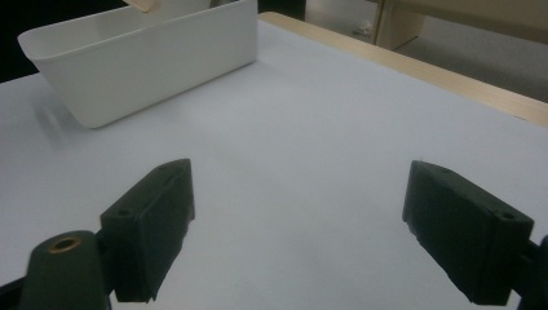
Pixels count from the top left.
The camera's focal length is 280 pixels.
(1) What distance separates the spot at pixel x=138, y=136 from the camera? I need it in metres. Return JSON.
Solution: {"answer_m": 0.317}
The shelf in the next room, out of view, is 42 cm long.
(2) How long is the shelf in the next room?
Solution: 42 cm
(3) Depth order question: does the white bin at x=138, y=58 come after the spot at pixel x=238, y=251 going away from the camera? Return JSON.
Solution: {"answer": true}
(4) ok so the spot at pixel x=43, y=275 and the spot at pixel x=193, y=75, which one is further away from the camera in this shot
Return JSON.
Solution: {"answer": "spot at pixel x=193, y=75"}
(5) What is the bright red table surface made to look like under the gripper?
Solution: The surface isn't red; it's whitish.
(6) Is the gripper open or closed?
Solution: It is open.
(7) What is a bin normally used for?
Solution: Holding or storing things.
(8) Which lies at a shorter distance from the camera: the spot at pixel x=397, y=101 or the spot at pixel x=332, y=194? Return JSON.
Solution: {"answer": "spot at pixel x=332, y=194"}
